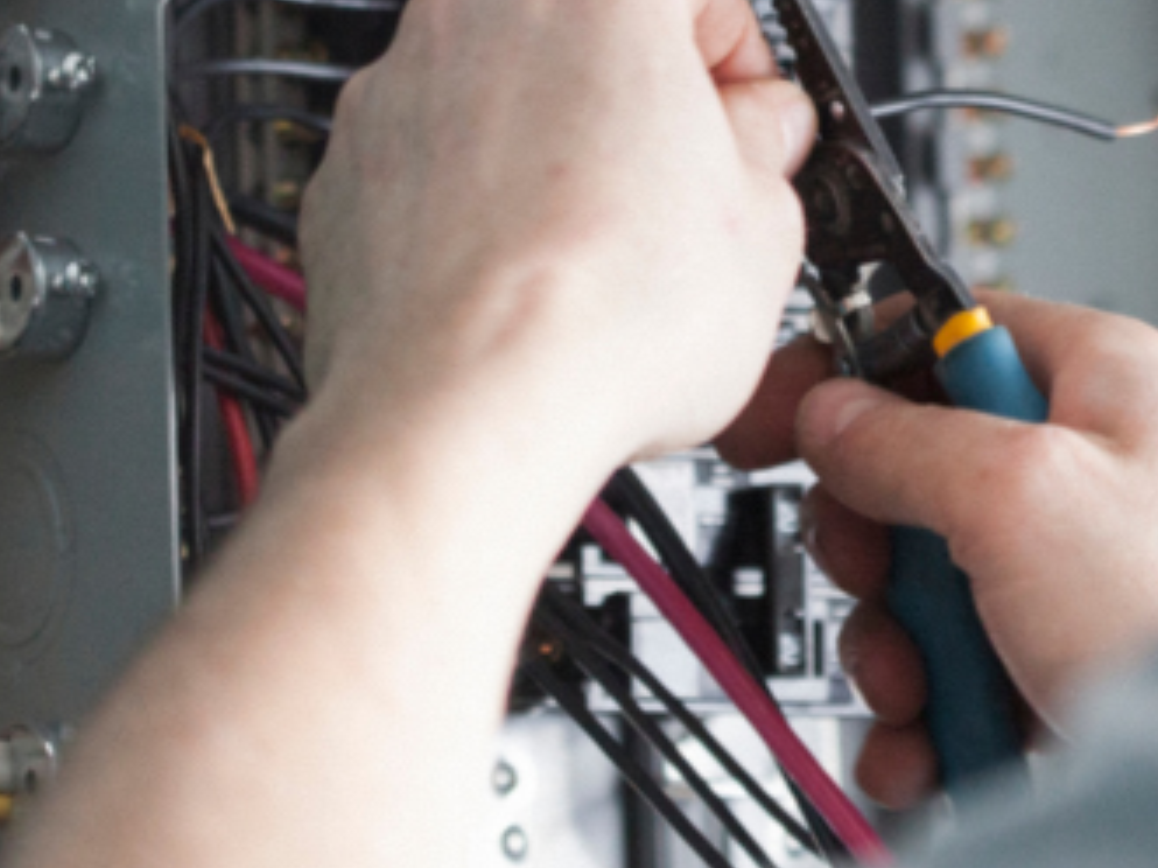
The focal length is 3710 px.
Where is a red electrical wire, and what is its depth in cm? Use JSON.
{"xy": [739, 687], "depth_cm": 76.5}
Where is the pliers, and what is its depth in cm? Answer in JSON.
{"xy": [900, 348], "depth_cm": 73.6}
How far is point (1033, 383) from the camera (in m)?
0.731
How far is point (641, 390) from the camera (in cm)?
64.4
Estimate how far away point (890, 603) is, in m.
0.735
